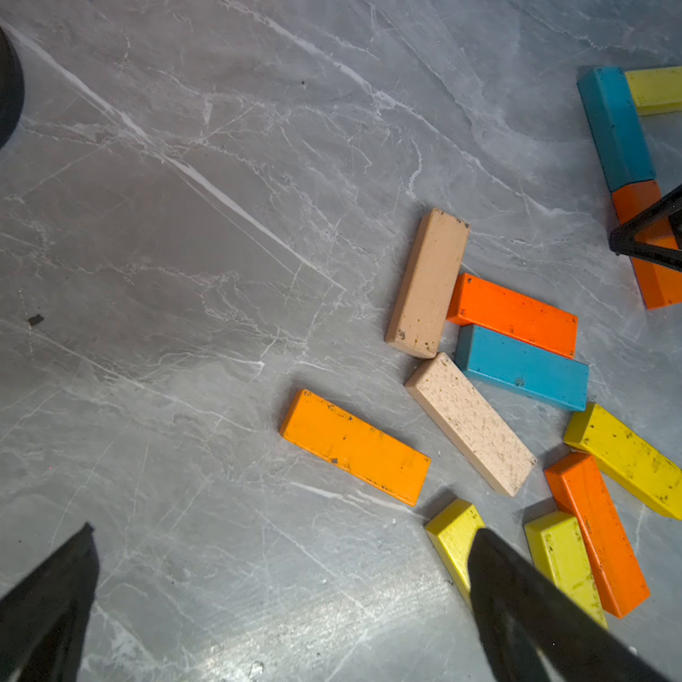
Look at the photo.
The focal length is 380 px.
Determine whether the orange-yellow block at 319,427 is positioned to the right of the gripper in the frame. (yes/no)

Yes.

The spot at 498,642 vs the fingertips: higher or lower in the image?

Lower.

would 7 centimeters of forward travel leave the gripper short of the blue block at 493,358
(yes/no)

Yes.

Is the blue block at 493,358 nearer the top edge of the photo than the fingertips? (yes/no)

Yes.

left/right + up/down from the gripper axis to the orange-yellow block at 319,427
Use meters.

right by 0.018, down by 0.050

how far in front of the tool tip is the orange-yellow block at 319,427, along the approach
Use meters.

0.105

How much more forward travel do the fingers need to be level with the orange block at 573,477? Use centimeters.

11.4

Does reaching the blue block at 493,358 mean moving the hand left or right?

right

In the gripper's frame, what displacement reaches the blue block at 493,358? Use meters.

right by 0.130, down by 0.032, forward by 0.145

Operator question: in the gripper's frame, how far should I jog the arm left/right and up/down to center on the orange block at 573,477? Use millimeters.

right by 181, down by 95

